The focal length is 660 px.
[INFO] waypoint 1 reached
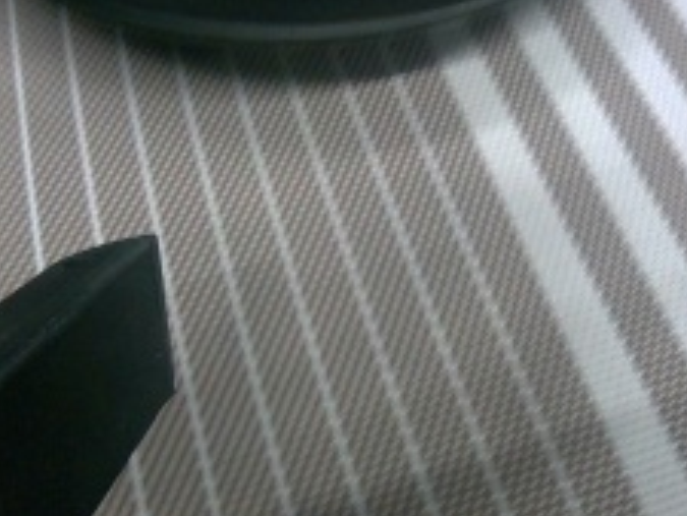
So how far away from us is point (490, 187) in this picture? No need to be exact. 6 inches.
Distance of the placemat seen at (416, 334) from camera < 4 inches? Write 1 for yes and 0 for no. 0
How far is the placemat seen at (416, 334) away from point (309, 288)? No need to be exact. 1 inch.
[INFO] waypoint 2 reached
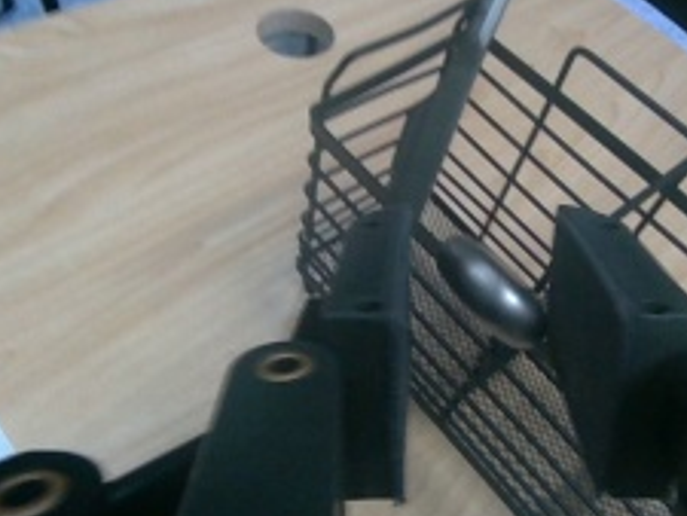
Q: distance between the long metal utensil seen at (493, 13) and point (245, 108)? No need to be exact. 7 inches.
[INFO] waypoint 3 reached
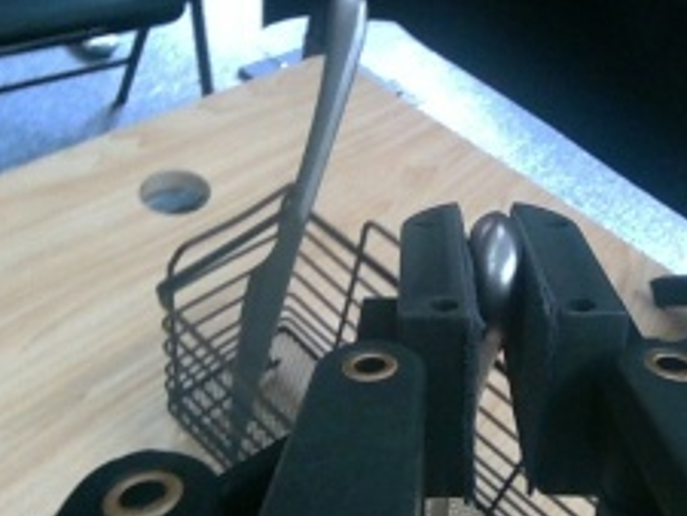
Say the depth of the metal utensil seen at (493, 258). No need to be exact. 4 inches.
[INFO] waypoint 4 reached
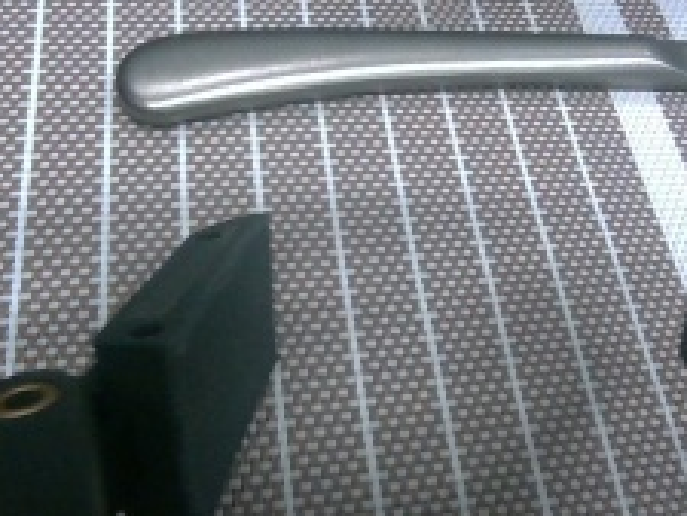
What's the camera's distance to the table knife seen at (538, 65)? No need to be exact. 5 inches.
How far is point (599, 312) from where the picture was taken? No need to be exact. 5 inches.
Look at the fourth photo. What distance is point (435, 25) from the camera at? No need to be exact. 6 inches.
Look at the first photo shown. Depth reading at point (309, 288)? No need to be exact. 6 inches.
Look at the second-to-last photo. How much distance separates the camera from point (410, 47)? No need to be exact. 74 inches.
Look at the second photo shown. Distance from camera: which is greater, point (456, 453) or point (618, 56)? Point (618, 56).
